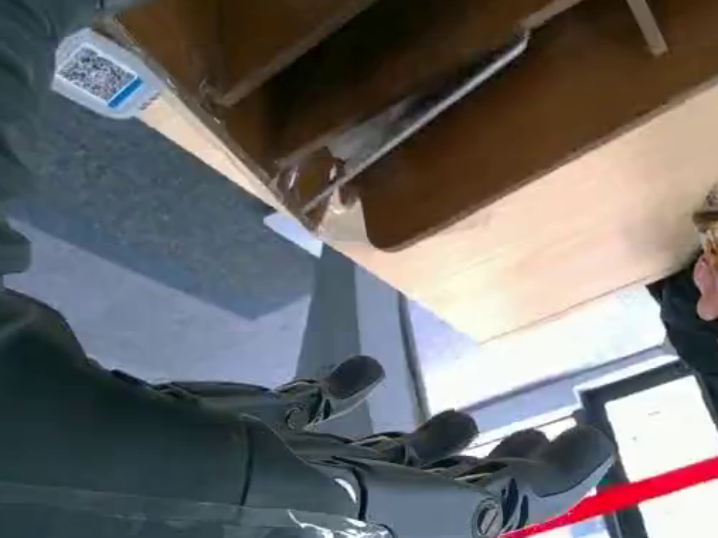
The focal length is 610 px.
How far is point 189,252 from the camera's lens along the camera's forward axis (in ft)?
5.83

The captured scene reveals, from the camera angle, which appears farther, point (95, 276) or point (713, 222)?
point (95, 276)

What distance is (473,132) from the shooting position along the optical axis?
180 mm

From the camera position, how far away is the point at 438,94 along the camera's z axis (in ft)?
0.52

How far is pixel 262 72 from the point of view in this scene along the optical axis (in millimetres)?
164

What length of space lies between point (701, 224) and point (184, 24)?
43.9 centimetres

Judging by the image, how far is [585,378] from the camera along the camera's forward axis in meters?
3.29

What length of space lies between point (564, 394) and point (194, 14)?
11.352 feet

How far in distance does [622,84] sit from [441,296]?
38.7 cm

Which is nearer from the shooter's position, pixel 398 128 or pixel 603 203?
pixel 398 128

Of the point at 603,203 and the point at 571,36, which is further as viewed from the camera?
the point at 603,203

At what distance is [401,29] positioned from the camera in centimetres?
17.1

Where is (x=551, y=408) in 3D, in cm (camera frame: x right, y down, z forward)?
(109.9, 79.7, 336.2)

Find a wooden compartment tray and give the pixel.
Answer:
(465, 116)

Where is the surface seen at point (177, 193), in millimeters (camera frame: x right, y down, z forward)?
(-425, -180, 1544)

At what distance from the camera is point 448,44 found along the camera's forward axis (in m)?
0.16

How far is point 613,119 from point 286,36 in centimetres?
8.6

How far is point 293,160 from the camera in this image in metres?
0.18
